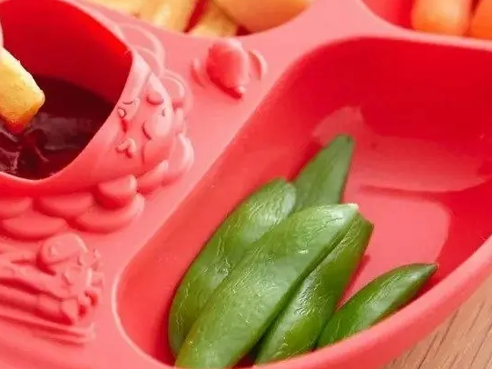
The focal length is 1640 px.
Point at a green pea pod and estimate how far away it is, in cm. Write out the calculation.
Pixel: (260, 286)
Opposite edges: (188, 366), (342, 204)
Span in the image = √((342 - 188)² + (366 - 204)²) = 224 px
Physical span ≈ 5.1 cm
Depth = focal length · physical span / span in the image = 1640 · 5.1 / 224 = 37.3 cm
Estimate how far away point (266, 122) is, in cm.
40.7
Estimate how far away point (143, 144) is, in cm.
37.8
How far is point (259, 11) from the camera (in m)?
0.423
